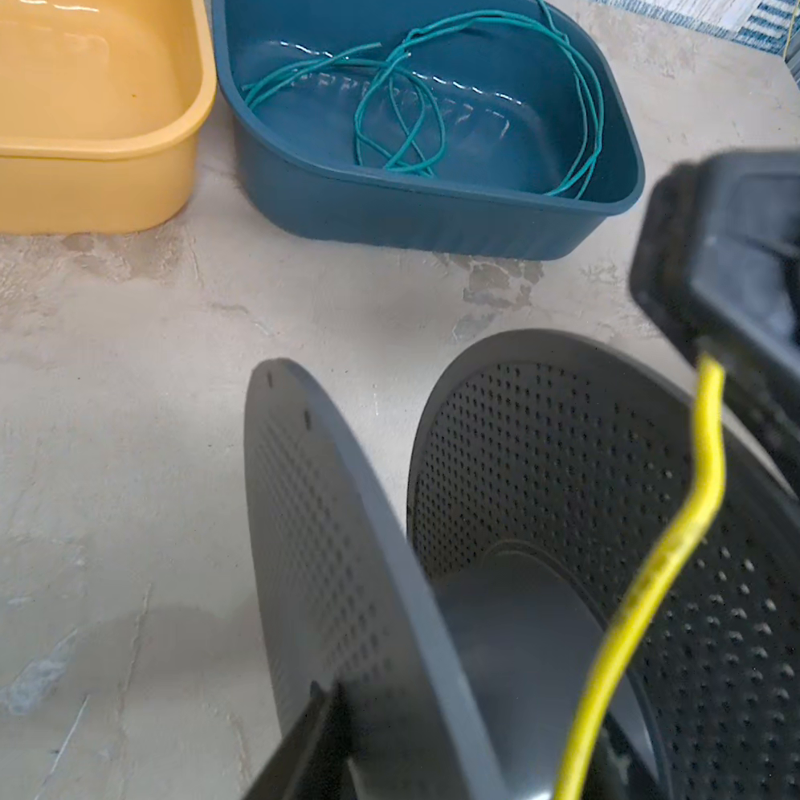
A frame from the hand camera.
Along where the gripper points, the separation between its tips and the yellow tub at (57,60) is 10.5 inches.
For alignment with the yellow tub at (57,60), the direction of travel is left.
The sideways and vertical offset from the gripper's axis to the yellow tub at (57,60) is 7.9 inches to the left and 4.6 inches up.
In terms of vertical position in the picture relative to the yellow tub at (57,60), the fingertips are further down.
